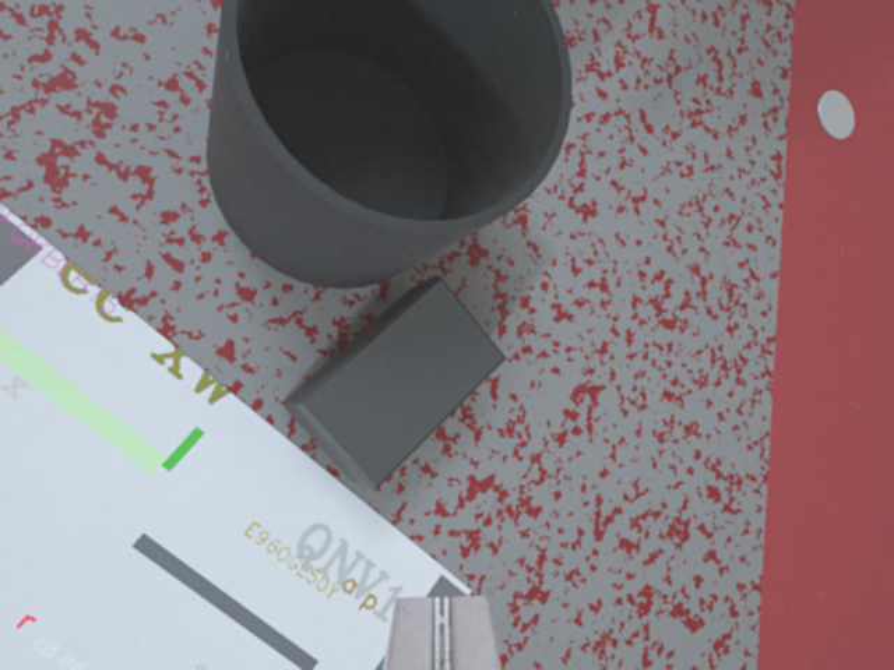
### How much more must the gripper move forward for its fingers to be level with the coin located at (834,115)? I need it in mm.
about 263 mm

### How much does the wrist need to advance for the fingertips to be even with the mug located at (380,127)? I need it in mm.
about 166 mm

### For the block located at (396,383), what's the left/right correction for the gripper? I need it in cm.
left: 1.3 cm

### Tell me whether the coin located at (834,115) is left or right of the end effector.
right

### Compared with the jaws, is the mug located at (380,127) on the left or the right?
left

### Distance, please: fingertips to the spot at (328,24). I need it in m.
about 0.183 m

